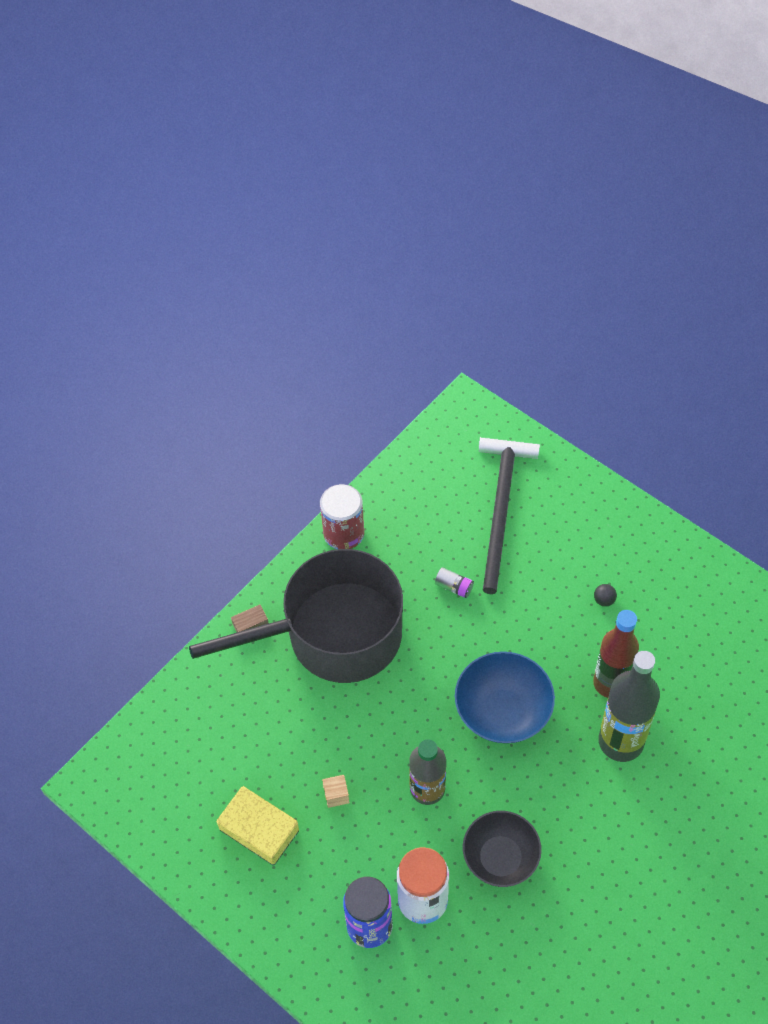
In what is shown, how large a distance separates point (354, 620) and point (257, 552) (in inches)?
40.87

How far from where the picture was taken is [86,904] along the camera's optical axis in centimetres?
311.6

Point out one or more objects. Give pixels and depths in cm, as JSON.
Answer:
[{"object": "pot", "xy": [334, 617], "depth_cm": 256.3}, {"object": "block", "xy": [335, 791], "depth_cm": 236.2}]

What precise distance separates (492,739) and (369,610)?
13.18 inches

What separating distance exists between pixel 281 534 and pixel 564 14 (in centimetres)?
199.6

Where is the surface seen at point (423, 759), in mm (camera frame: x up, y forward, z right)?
(-380, 2262, 61)

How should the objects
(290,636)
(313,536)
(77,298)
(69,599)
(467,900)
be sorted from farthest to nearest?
1. (77,298)
2. (69,599)
3. (313,536)
4. (290,636)
5. (467,900)

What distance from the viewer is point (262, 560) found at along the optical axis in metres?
3.549

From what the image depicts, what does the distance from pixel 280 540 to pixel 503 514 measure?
41.19 inches

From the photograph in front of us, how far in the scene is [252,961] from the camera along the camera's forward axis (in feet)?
7.407

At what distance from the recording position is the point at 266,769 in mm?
2422

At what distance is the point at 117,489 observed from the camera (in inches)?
144.33

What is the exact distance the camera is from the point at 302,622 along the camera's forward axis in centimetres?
255.9

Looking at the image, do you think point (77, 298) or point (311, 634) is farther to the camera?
point (77, 298)

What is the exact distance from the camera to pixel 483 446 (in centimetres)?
272.3

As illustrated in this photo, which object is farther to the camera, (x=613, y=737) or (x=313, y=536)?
(x=313, y=536)

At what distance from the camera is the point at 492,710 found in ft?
8.085

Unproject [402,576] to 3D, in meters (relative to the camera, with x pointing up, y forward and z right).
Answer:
(-0.114, 2.608, 0.033)
